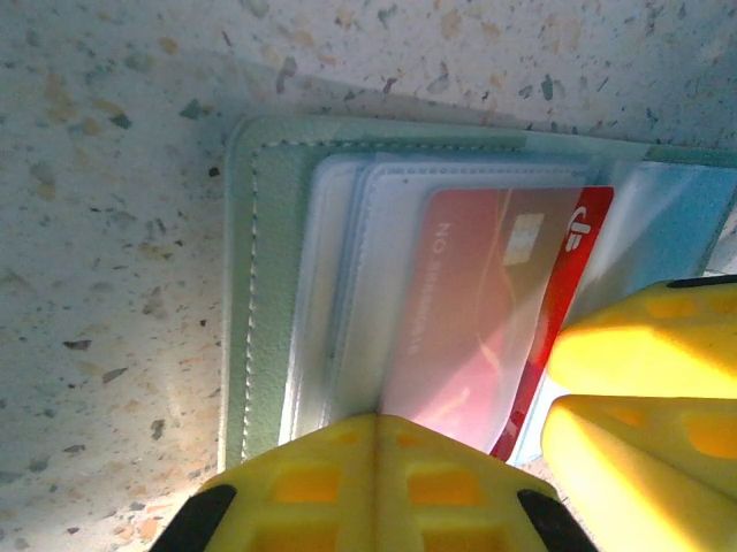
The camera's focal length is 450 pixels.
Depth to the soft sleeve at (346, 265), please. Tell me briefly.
Maybe 7.5 centimeters.

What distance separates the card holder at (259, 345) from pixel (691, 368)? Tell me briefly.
The distance is about 9.7 centimeters.

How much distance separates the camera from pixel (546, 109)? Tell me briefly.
That's 9.1 centimeters.

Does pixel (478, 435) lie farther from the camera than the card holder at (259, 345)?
Yes.

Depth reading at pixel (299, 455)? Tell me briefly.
About 7.2 centimeters from the camera.

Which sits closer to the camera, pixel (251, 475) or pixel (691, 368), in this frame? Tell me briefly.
Pixel (251, 475) is in front.

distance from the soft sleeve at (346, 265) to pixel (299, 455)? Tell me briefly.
My estimate is 3.2 centimeters.

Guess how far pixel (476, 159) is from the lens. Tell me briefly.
Its depth is about 8.0 centimeters.

